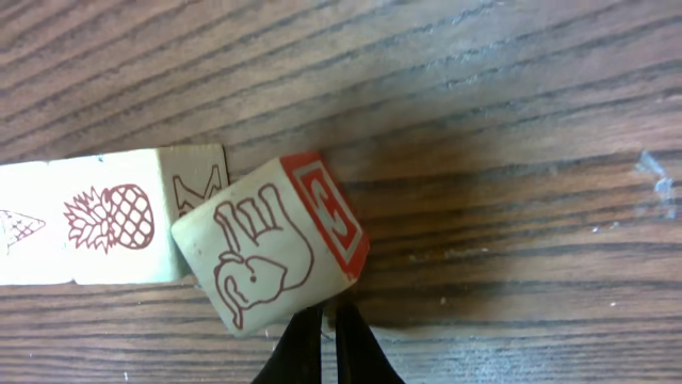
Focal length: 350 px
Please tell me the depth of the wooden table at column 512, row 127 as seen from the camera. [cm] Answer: Roughly 8.5 cm
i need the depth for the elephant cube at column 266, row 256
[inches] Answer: Roughly 2.8 in
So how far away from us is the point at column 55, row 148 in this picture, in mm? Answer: Roughly 115 mm
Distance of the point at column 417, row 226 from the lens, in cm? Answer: Roughly 9.4 cm
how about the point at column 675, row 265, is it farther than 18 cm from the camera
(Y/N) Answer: N
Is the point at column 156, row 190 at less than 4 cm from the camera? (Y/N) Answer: N
